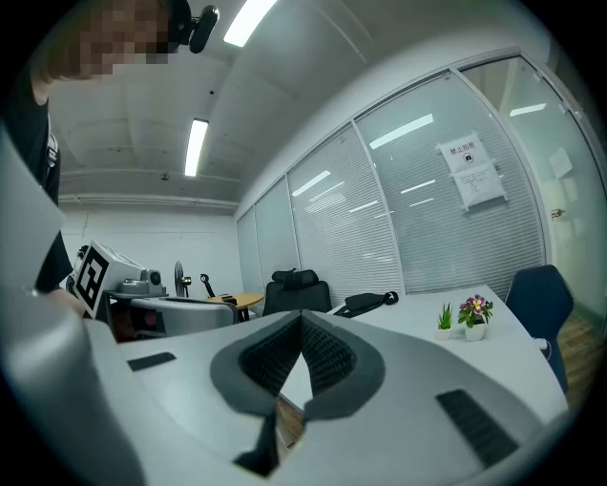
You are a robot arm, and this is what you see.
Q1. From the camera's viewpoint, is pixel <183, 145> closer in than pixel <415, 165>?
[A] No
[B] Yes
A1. A

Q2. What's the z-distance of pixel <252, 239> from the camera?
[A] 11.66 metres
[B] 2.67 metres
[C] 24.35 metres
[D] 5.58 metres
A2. B

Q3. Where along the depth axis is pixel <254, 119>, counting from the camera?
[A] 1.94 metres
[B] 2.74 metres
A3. A

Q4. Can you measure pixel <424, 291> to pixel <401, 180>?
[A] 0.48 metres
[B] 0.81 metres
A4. B

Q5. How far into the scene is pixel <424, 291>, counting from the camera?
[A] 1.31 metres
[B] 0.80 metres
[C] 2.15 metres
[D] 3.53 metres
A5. B

